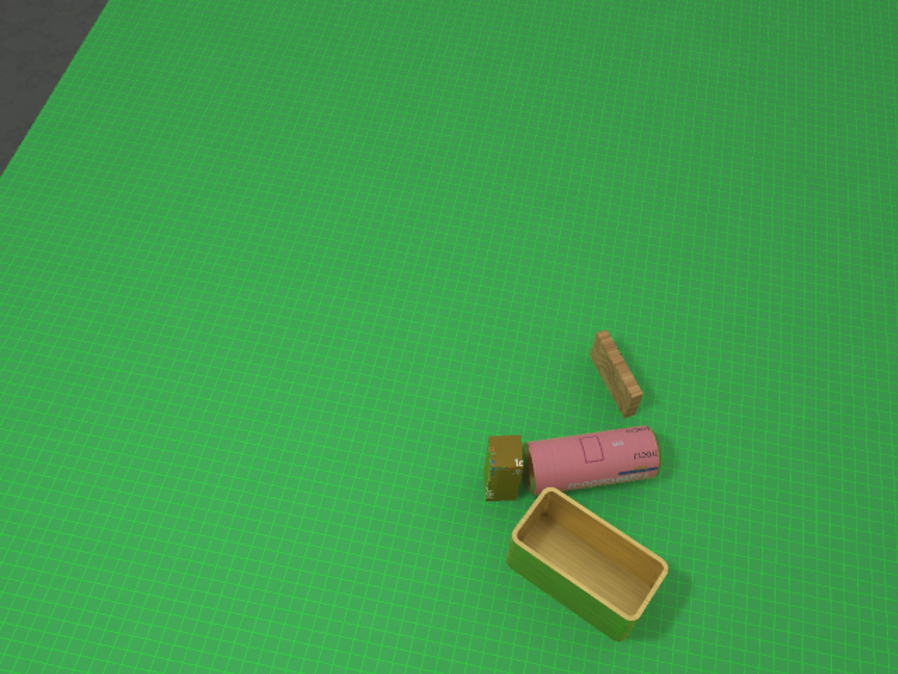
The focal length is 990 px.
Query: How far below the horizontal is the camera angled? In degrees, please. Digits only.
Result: 57
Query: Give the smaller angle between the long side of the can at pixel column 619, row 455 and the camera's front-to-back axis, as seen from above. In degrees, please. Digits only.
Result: 77
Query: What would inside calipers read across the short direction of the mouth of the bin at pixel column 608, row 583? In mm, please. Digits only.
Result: 60
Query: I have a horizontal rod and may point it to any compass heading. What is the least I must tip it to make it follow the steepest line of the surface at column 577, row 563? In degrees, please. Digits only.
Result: 0
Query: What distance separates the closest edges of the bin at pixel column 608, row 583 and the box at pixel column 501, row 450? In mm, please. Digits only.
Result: 25
